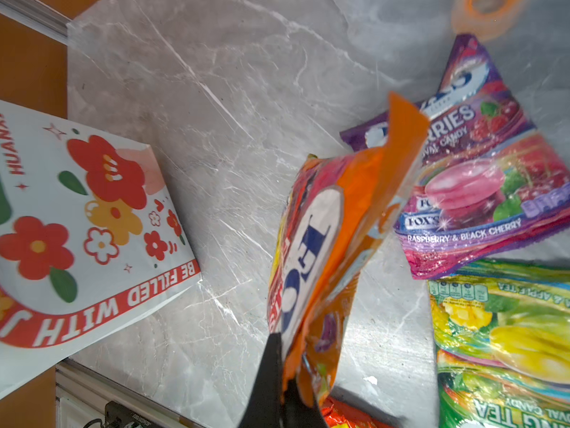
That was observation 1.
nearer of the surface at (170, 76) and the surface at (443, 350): the surface at (443, 350)
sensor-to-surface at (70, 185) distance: 0.226 m
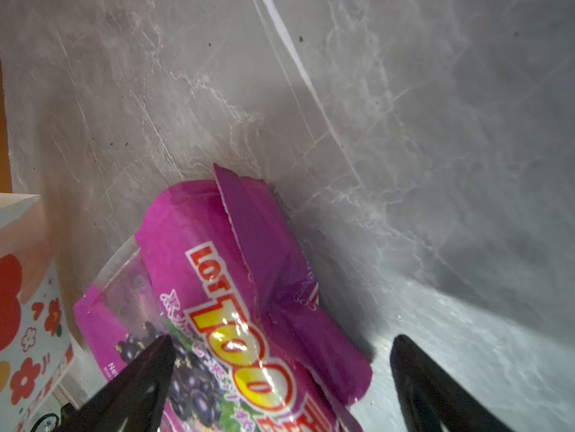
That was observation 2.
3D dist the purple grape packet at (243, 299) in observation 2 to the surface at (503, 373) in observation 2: 0.118 m
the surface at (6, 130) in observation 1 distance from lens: 0.197 m
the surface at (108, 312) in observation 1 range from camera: 0.217 m
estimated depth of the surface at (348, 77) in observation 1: 0.260 m
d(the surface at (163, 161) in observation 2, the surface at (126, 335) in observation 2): 0.119 m
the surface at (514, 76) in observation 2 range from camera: 0.093 m
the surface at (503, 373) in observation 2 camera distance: 0.110 m
